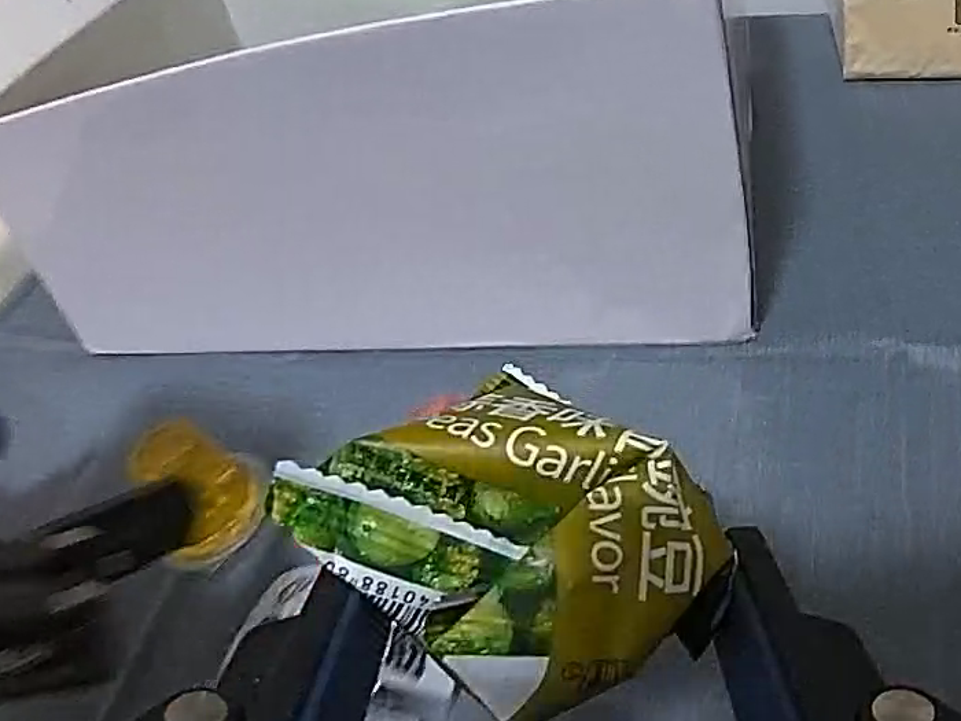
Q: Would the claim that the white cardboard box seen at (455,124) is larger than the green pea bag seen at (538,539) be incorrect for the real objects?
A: no
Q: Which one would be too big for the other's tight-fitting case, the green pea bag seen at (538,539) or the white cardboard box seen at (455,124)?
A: the white cardboard box
